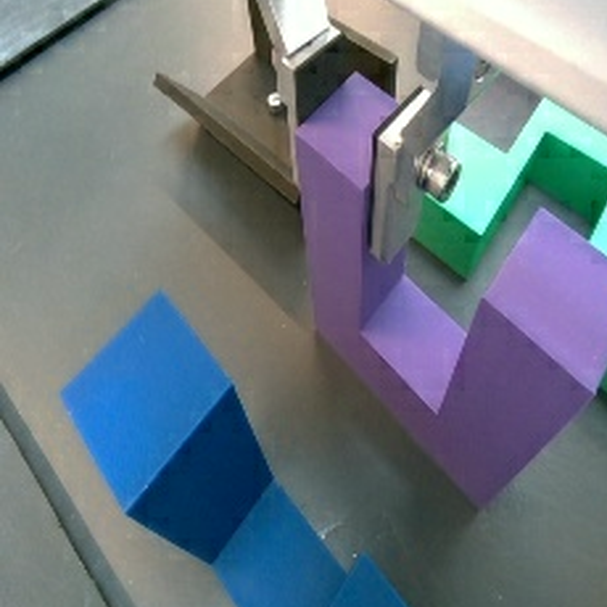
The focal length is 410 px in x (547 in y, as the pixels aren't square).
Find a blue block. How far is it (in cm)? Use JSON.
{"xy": [167, 428], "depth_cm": 9.3}
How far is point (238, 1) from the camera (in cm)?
34.7
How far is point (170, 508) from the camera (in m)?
0.099
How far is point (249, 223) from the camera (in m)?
0.247
